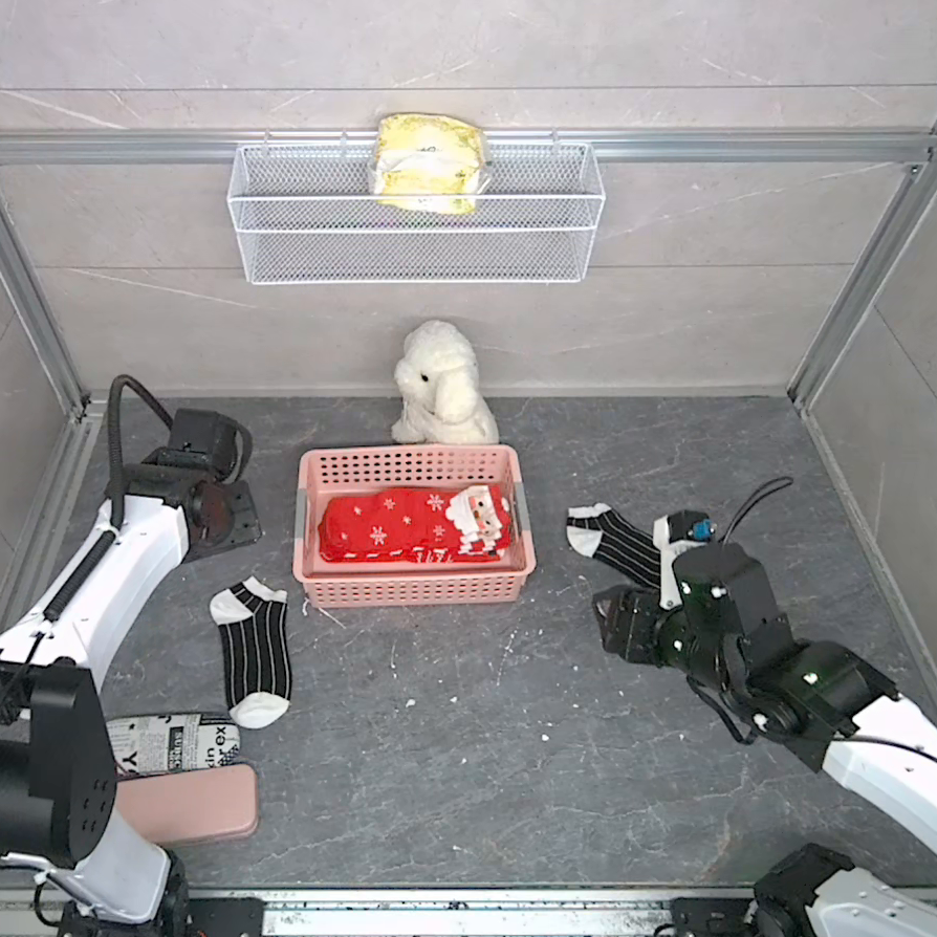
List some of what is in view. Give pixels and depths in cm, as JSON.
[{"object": "white plush toy", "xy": [435, 376], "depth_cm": 99.3}]
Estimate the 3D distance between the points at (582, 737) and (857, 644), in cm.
38.4
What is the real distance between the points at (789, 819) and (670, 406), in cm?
61.9
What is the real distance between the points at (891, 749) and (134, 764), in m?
0.715
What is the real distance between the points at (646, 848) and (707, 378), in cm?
74.6
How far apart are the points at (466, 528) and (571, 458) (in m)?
0.249
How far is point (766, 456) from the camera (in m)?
1.157
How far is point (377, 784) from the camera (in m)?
0.853
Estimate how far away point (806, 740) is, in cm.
54.8
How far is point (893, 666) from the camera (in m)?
0.940
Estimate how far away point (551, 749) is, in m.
0.875
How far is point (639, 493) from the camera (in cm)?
110.9
